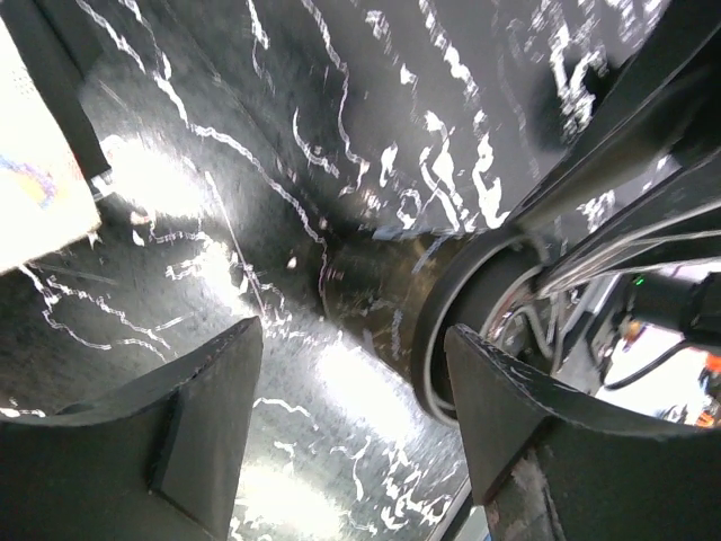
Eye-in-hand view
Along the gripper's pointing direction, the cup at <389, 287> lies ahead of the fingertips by 4 cm.
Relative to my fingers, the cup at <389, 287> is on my right.
